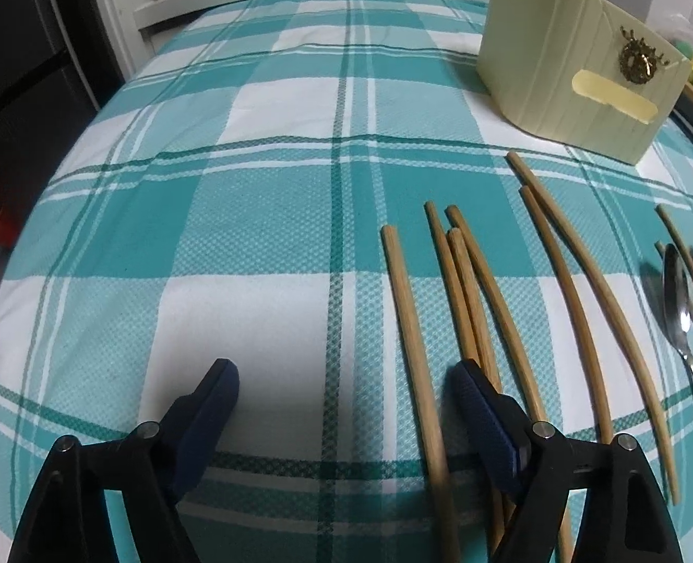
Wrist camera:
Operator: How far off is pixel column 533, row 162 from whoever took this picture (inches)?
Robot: Maybe 7 in.
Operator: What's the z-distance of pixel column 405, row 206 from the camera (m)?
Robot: About 0.15 m from the camera.
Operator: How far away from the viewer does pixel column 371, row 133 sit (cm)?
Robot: Roughly 18 cm from the viewpoint.
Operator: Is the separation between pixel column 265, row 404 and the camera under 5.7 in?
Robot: yes
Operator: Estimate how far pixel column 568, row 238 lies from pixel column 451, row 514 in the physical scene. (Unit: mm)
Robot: It comes to 143 mm.
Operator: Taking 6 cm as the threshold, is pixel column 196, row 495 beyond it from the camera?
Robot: yes
